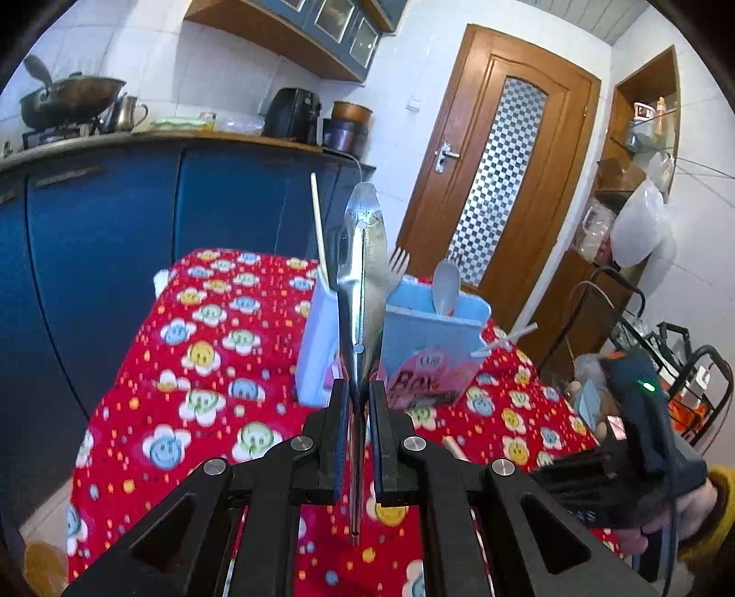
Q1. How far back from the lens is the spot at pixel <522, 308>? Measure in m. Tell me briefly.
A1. The spot at pixel <522, 308> appears at a camera distance of 1.520 meters.

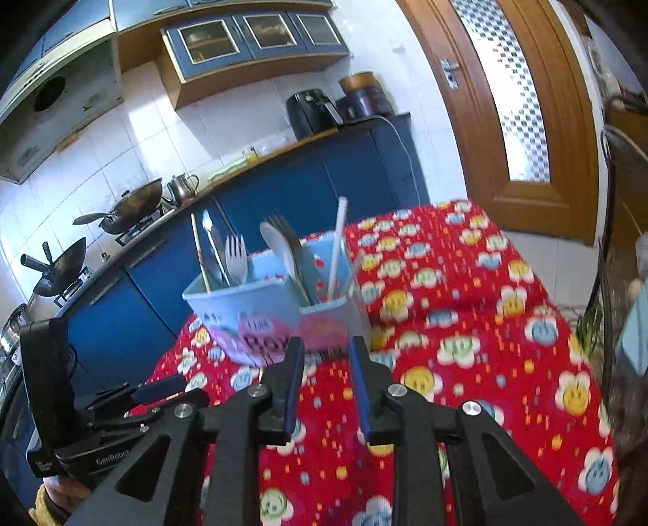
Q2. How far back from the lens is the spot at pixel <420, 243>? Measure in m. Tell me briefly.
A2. The spot at pixel <420, 243> appears at a camera distance of 0.358 meters.

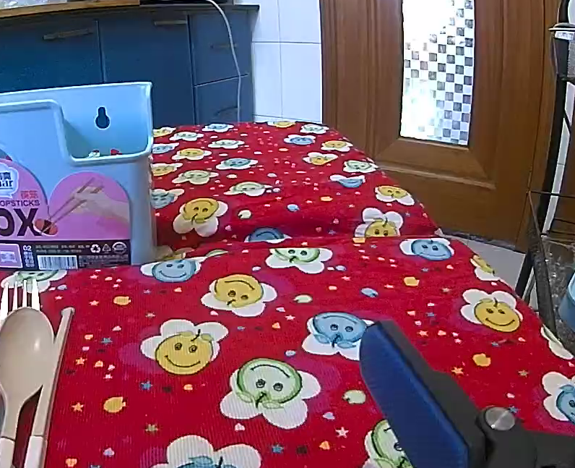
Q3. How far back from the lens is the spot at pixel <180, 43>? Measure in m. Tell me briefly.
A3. The spot at pixel <180, 43> appears at a camera distance of 1.237 meters.

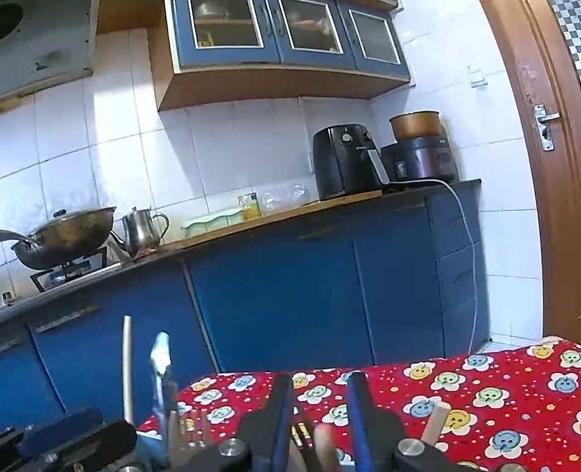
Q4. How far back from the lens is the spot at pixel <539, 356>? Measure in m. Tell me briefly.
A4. The spot at pixel <539, 356> appears at a camera distance of 0.308 meters.

